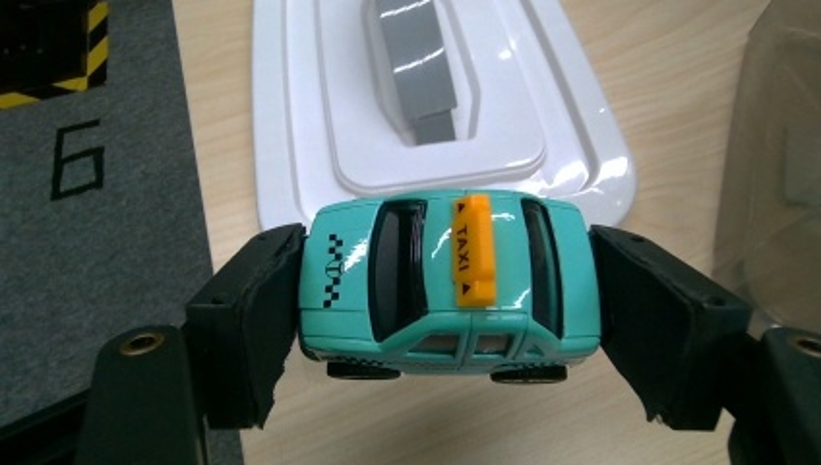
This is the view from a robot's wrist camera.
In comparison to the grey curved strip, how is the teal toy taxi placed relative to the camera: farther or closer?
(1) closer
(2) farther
1
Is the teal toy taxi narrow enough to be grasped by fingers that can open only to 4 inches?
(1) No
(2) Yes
2
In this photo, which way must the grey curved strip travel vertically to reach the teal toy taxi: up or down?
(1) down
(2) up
1
